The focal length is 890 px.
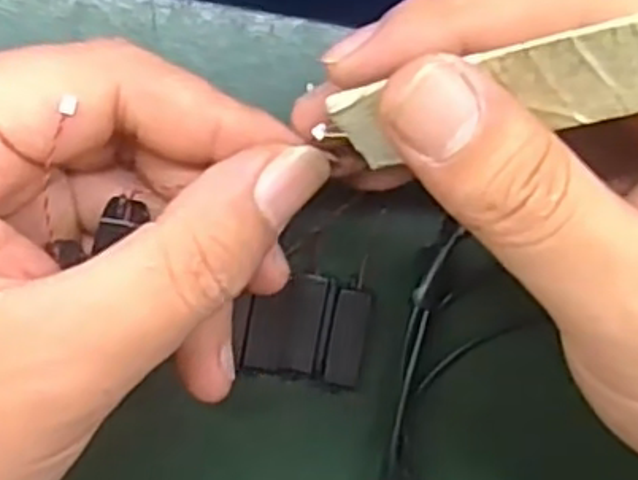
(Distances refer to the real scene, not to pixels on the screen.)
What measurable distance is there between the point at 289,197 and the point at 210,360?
0.046 metres

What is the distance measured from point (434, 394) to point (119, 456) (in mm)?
91

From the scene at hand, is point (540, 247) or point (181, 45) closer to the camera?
point (540, 247)

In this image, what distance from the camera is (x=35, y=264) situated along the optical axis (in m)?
0.180

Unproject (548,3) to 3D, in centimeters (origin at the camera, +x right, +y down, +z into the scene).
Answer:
(4.1, -4.2, 15.5)

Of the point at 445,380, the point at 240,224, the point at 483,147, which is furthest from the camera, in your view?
the point at 445,380

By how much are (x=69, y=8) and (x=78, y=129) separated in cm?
8.0

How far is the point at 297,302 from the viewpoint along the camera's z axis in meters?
0.244

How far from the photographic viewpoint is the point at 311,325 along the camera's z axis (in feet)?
0.803

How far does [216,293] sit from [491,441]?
125 millimetres

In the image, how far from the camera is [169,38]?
0.799 ft

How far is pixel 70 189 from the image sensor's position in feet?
0.681

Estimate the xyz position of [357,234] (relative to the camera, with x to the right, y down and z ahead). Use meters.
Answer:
(0.011, -0.002, 0.241)

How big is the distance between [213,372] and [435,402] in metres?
0.083

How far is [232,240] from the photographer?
177 mm

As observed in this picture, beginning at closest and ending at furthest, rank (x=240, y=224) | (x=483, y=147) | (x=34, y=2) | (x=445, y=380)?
(x=483, y=147), (x=240, y=224), (x=34, y=2), (x=445, y=380)

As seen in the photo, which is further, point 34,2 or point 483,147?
point 34,2

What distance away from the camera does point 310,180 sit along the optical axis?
185 mm

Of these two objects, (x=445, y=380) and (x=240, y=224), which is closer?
(x=240, y=224)

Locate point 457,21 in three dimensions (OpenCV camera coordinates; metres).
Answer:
(0.025, -0.040, 0.158)

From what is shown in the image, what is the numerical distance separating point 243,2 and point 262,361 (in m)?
0.099

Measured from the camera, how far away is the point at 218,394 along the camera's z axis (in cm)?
20.9

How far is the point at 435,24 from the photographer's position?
0.159m
